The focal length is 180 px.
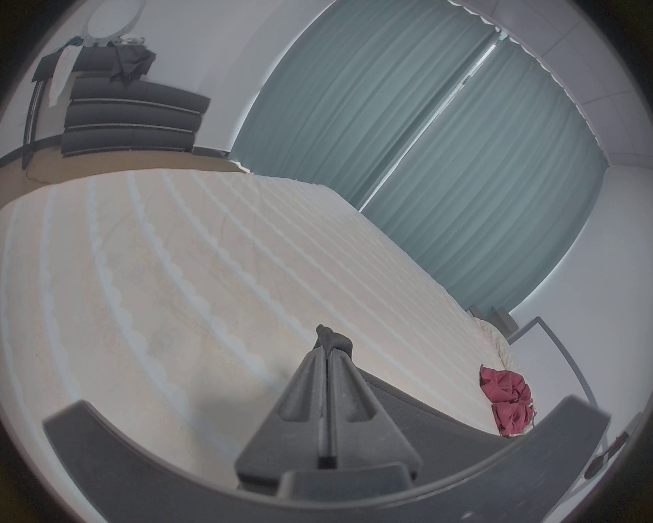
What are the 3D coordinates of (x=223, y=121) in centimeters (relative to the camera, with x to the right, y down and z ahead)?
(-103.5, -140.6, 133.8)

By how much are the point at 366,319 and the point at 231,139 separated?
2.261m

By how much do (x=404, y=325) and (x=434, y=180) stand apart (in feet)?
4.198

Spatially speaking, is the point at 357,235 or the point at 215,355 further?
the point at 357,235

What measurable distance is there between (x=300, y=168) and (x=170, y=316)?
1661 millimetres

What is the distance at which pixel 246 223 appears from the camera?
33.2cm

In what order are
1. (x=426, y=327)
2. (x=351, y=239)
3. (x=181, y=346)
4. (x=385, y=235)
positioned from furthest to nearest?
(x=385, y=235), (x=351, y=239), (x=426, y=327), (x=181, y=346)

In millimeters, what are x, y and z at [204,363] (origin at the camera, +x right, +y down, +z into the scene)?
(-114, 96, 130)

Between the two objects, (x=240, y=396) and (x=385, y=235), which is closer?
(x=240, y=396)

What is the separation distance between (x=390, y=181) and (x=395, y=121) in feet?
1.648

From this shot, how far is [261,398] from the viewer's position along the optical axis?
13.7cm

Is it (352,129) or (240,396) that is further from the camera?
(352,129)

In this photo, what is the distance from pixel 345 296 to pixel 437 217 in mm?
1317

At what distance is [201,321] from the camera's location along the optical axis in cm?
15.7

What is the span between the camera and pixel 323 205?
76.0 centimetres

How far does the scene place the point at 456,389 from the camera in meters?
0.317

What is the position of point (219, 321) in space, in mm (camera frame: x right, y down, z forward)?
(-117, 66, 170)

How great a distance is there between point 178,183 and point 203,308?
29.9 cm

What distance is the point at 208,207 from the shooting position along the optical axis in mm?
294

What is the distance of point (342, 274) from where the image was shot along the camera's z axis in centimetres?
40.8

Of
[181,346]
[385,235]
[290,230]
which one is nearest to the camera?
[181,346]

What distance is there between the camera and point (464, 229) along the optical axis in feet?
3.962

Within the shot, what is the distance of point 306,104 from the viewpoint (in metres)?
1.268
